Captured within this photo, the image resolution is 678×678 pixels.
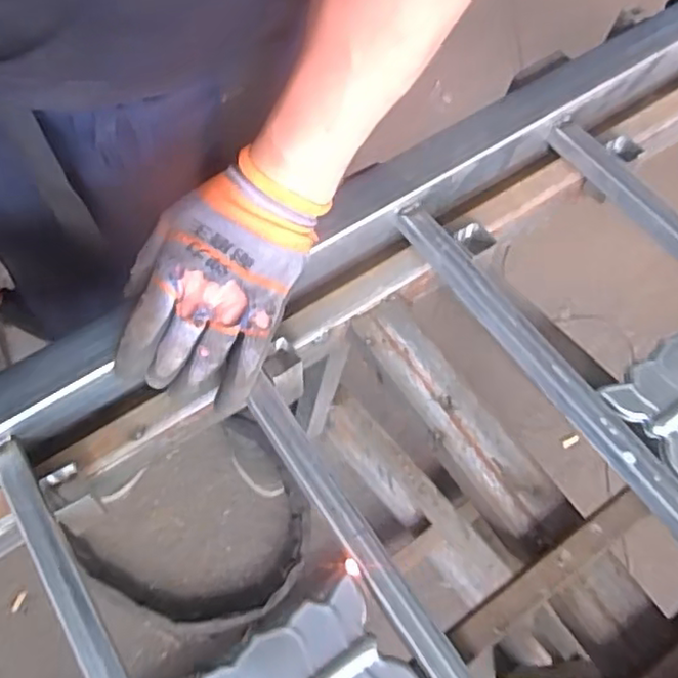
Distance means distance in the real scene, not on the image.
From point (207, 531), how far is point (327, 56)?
3.483 feet

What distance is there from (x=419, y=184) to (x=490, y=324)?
11.8 cm

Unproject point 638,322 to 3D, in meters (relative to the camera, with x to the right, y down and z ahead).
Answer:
(0.638, -0.043, 1.534)

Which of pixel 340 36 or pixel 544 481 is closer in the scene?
pixel 340 36

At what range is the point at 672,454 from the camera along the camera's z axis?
0.478m

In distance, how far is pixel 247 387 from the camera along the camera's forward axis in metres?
0.444

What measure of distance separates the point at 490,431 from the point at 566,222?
1.292 m

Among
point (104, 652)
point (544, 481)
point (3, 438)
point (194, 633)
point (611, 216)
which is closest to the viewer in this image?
point (104, 652)

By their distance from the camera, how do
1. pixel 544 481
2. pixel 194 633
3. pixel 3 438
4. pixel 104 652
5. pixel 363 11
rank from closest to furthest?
1. pixel 363 11
2. pixel 104 652
3. pixel 3 438
4. pixel 544 481
5. pixel 194 633

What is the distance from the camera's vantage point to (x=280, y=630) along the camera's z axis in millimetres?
398

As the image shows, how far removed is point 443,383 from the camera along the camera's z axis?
0.524 m

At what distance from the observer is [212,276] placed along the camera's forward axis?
42.4cm

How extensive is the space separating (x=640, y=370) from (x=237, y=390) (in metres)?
0.285

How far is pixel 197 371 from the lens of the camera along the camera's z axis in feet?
1.435

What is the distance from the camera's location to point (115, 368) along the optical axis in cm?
43.2

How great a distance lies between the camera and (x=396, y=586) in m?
0.412

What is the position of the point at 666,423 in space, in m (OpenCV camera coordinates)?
(0.217, 0.055, 0.485)

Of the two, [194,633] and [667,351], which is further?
[194,633]

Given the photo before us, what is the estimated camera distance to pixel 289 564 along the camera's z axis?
1.181 m

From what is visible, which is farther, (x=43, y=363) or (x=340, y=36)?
(x=43, y=363)

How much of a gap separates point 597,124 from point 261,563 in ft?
3.003

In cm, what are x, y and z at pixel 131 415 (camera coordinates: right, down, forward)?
(-14.8, 5.3, 46.1)

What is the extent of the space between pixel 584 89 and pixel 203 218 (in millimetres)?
366
